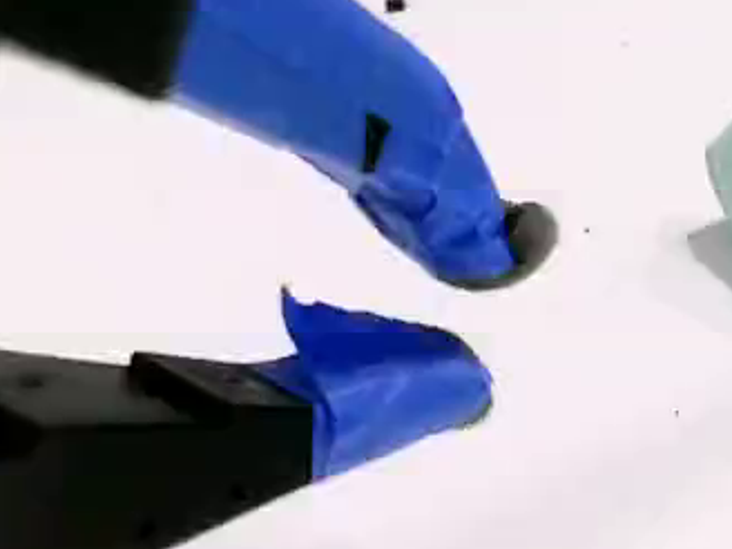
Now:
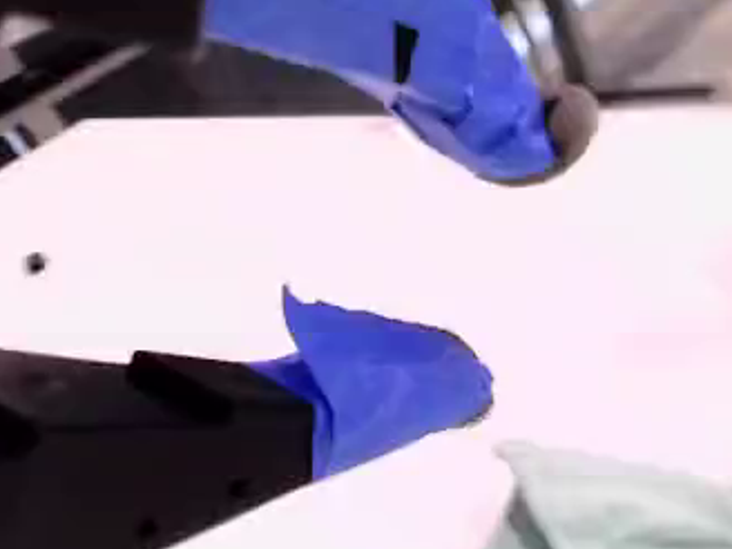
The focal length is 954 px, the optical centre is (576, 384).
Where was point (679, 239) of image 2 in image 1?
out of view
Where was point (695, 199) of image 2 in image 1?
out of view
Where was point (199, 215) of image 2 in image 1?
out of view
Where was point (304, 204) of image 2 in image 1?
out of view
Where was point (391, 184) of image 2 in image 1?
out of view
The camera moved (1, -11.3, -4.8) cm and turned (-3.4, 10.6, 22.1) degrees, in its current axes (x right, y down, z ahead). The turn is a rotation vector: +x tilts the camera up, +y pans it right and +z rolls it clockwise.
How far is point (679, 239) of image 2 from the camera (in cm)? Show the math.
Same point in image 1: out of view, so can't triangulate
Depth by eye ~ 35.0 cm
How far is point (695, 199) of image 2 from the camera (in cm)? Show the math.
Same point in image 1: out of view, so can't triangulate
Depth by eye ~ 36.6 cm
